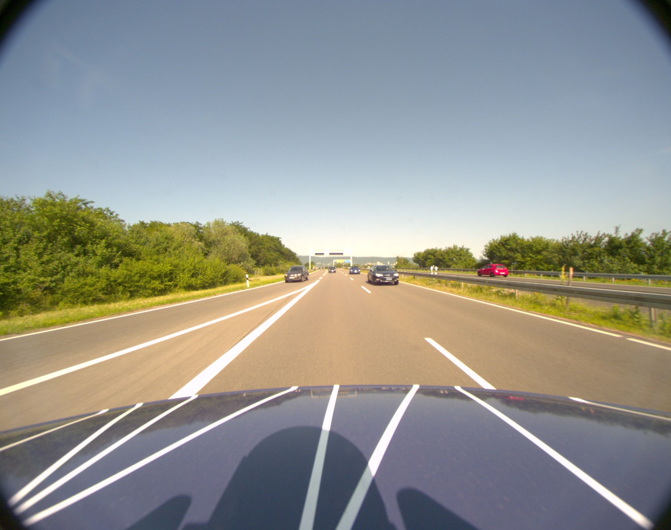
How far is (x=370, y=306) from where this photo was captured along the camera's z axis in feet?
31.1

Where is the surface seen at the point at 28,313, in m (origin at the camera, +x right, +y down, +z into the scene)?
(-13.36, 1.97, 10.20)

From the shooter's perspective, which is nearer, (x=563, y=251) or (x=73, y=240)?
(x=73, y=240)

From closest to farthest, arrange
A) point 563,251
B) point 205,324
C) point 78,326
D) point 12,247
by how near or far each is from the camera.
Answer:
point 205,324
point 78,326
point 12,247
point 563,251

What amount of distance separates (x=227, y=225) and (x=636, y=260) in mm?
59625

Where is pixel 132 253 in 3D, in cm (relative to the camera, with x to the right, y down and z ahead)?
(-1588, -107, 1832)

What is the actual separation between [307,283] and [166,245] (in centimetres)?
1297

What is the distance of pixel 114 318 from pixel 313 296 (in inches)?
324

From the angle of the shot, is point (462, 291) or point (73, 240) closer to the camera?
point (462, 291)

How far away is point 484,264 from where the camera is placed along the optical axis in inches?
1553

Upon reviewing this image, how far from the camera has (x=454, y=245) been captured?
2073 inches

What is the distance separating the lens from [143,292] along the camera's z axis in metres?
15.4

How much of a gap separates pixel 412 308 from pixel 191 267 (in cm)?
1943

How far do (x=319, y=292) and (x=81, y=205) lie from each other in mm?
15384

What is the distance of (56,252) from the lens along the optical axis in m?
13.5

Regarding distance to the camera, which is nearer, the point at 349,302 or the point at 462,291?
the point at 349,302

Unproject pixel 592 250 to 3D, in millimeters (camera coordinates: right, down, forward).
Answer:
(25741, -1681, 23684)

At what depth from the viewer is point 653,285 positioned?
17.3 metres

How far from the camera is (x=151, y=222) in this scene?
4755cm

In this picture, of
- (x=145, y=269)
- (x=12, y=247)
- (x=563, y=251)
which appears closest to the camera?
(x=12, y=247)

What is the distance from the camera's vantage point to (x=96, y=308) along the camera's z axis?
12.2 meters

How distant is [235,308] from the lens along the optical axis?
10.1 meters

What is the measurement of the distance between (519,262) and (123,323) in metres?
40.4
